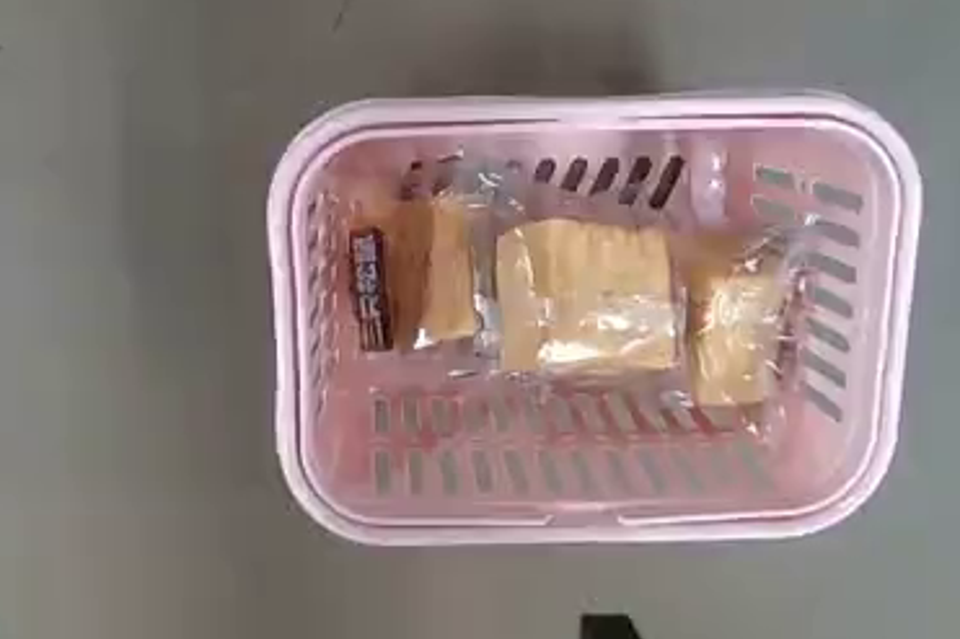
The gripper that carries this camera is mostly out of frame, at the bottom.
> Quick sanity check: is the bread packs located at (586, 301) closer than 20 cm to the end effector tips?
No.
